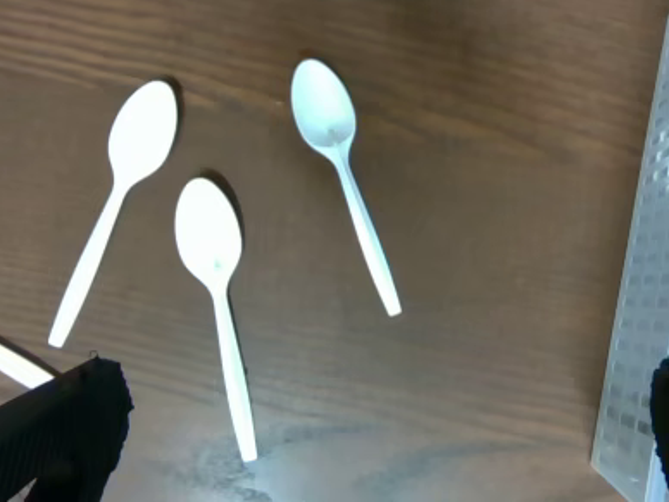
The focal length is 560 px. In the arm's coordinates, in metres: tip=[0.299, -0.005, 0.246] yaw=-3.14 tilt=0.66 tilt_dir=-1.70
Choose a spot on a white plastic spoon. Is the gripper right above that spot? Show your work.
White plastic spoon: pixel (143, 130)
Where the gripper would land: (337, 328)
Error right in the image ≈ -0.124 m
Error up in the image ≈ 0.119 m
Image right, in the arm's axes = (cos(yaw), sin(yaw)) = (cos(-3.14), sin(-3.14)) = (-1.000, -0.002)
Image up, in the arm's axes = (-sin(yaw), cos(yaw)) = (0.002, -1.000)
Move = error right × image right + error up × image up = -0.124 × (-1.000, -0.002) + 0.119 × (0.002, -1.000) = (0.124, -0.119) m
New position = tip + move = (0.299, -0.005) + (0.124, -0.119) = (0.423, -0.124) m
Distance to move = √(0.124² + (-0.119)²) = 0.172 m
Lined up (within 0.02 m)? 0.172 ≥ 0.02, so no
